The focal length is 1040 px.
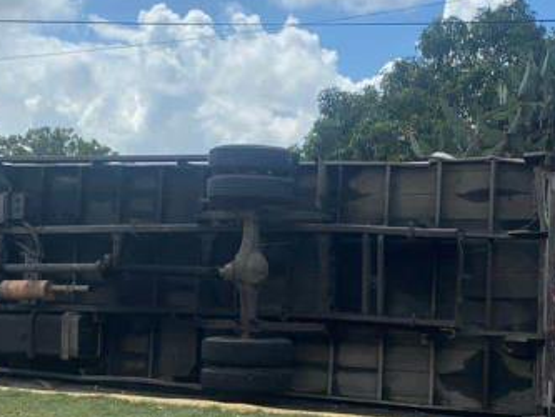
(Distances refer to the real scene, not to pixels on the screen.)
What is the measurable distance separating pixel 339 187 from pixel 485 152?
5.26 m

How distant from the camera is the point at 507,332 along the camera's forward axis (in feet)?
26.5

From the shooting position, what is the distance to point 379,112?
27.5 m

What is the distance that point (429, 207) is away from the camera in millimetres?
8480

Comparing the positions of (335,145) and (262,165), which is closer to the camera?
(262,165)

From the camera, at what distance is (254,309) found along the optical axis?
337 inches

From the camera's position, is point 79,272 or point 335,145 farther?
point 335,145

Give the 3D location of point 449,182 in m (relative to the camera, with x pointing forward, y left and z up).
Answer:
(8.42, -1.39, 0.21)

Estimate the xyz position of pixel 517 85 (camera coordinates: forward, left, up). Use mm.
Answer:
(14974, -3451, 1754)

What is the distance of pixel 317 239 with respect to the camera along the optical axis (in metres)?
8.85

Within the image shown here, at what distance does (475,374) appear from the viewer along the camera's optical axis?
27.1ft

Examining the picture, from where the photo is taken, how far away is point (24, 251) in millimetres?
9775

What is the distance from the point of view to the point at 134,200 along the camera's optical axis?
9.52 meters

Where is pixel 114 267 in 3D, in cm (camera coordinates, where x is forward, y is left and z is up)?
(925, 144, -53)

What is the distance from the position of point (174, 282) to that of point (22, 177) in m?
1.88

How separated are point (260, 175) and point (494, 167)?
1853 mm

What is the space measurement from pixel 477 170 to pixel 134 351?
11.7 feet

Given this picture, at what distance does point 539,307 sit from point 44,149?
45324 millimetres

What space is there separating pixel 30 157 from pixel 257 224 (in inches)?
113

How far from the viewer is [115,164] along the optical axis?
9.59 metres
